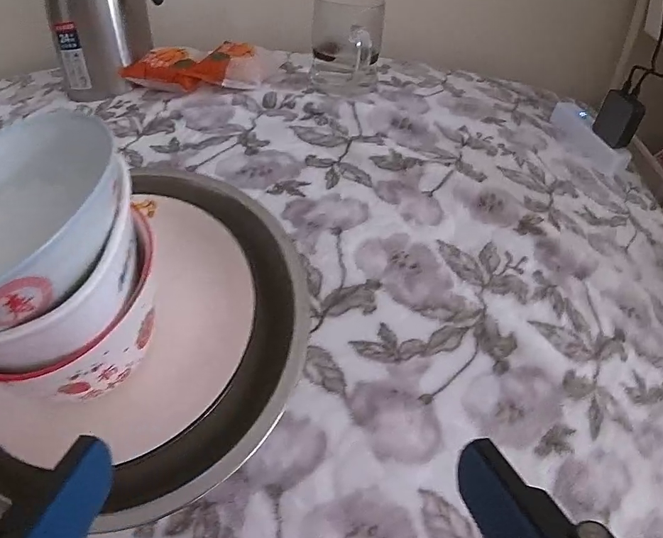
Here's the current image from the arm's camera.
the spot at pixel (18, 342) vs the spot at pixel (519, 23) nearer - The spot at pixel (18, 342).
the spot at pixel (328, 373) depth value - 26 centimeters.
the spot at pixel (199, 441) depth (from camera) - 17 centimeters.
depth diff the spot at pixel (327, 234) - the spot at pixel (300, 444) - 11 centimeters.
distance from the spot at pixel (519, 23) to the spot at pixel (199, 441) - 68 centimeters.
